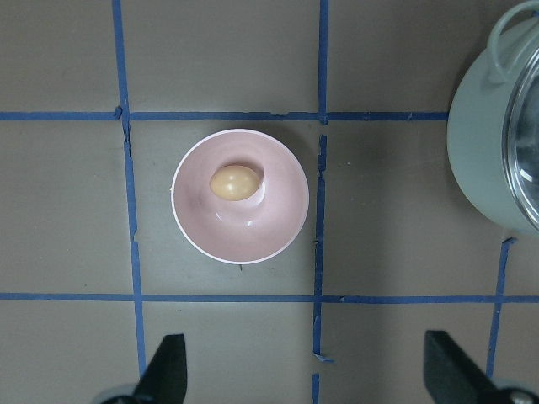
Quick sanity check: is the egg closer than 710 millimeters to the end effector tips? Write 1 for yes and 0 for no.
1
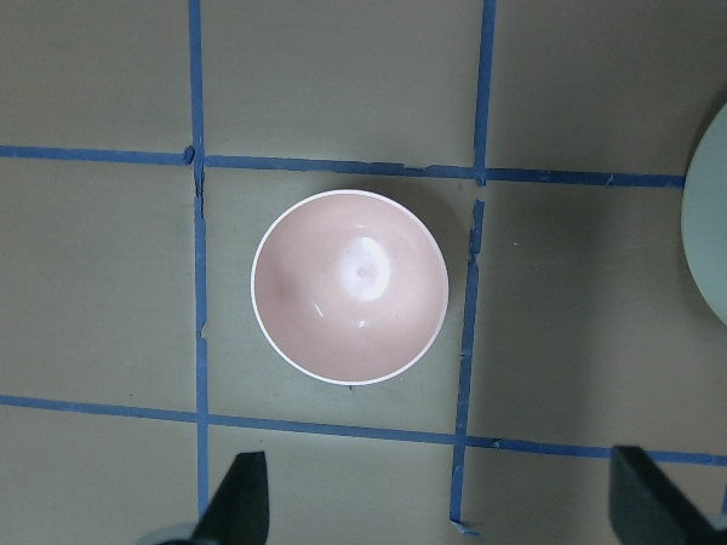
Quick sanity check: is the pink bowl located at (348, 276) closer than 100 millimeters to the end effector tips? Write 1 for yes and 0 for no.
0
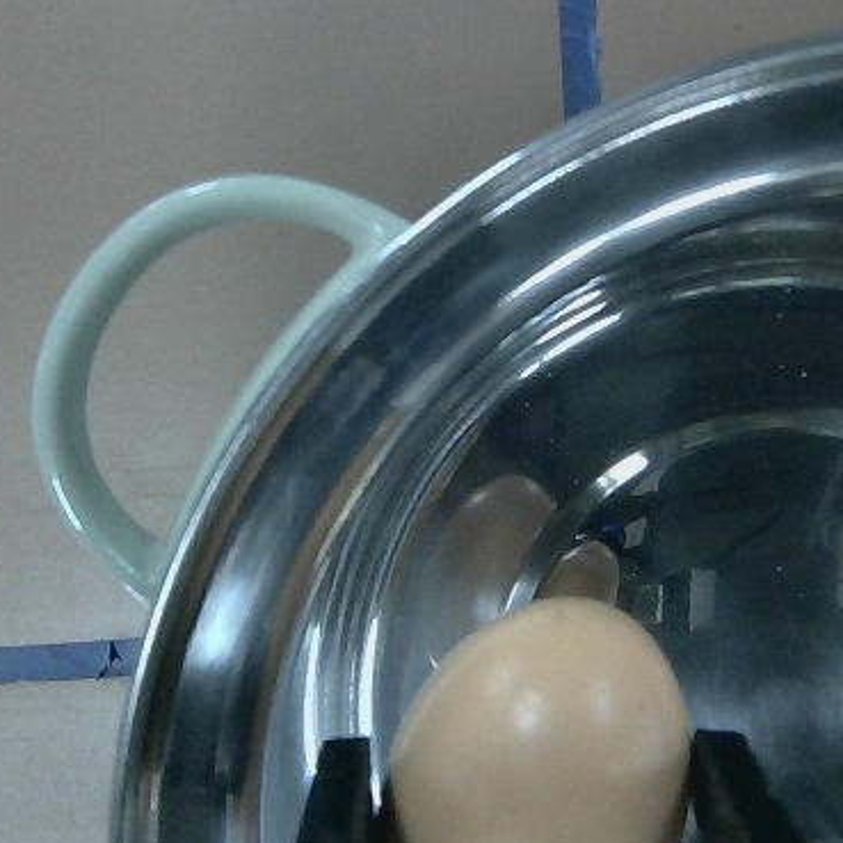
Quick sanity check: is the egg closer than 40 millimeters to the end effector tips? Write 1 for yes and 0 for no.
1
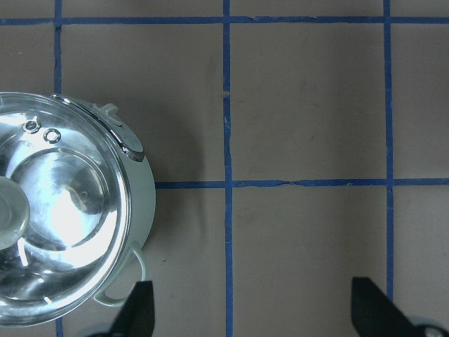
Quick sanity check: is the lid located at (64, 196) closer than 200 millimeters to the end effector tips? Write 1 for yes and 0 for no.
0
